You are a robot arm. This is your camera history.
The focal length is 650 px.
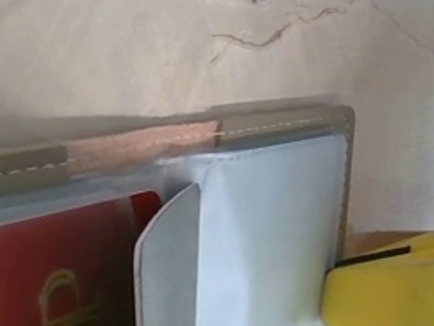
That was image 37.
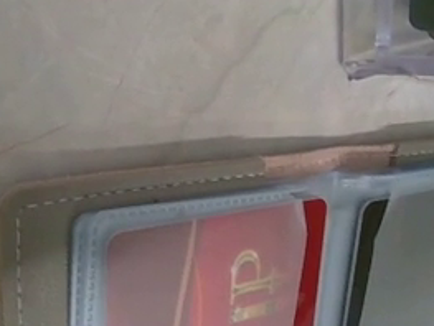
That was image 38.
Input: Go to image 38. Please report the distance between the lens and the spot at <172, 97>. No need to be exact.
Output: Depth: 13 cm.
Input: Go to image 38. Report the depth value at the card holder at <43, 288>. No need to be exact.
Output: Roughly 11 cm from the viewpoint.
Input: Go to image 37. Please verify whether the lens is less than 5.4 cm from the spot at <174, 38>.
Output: no
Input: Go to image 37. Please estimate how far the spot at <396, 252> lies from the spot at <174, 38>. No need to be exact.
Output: 9 cm or so.
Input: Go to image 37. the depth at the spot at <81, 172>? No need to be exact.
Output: The depth is 11 cm.
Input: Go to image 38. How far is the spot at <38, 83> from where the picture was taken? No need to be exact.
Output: That's 11 cm.
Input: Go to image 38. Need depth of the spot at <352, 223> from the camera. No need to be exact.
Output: Its depth is about 15 cm.
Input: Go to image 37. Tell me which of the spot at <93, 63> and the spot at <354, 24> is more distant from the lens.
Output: The spot at <354, 24> is the more distant one.
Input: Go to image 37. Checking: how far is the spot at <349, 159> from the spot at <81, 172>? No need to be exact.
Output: About 10 cm, straight-line.
